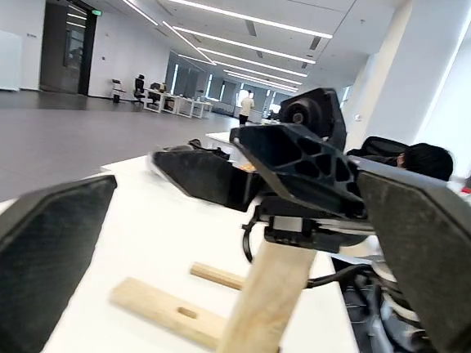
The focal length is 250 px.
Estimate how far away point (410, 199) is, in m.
0.065
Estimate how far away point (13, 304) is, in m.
0.063
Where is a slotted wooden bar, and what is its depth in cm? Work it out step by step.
Location: (162, 310)
Edges: (161, 326), (174, 296)
Span in pixels = √((174 − 161)² + (326 − 296)²) = 33 px
Actual span ≈ 4.1 cm
Distance = focal length × actual span / span in pixels = 250 × 4.1 / 33 = 31.1 cm
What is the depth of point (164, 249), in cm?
45.3
